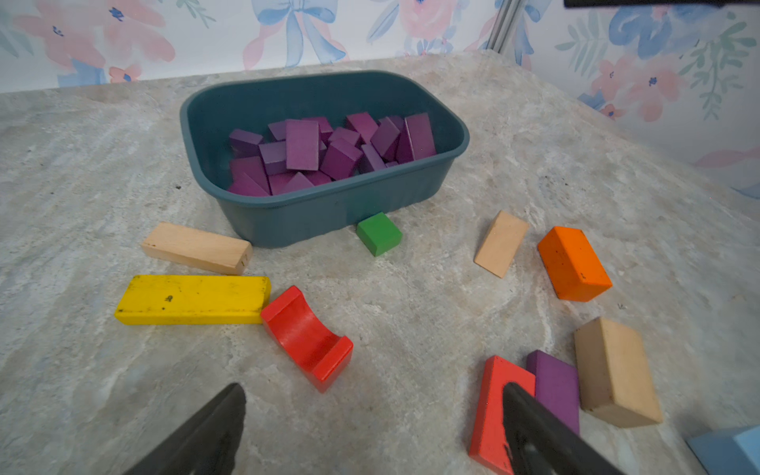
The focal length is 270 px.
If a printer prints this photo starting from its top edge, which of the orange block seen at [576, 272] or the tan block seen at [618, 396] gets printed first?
the orange block
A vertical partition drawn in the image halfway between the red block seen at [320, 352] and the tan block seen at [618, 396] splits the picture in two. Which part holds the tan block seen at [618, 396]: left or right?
right
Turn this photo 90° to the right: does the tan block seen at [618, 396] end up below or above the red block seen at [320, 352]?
below
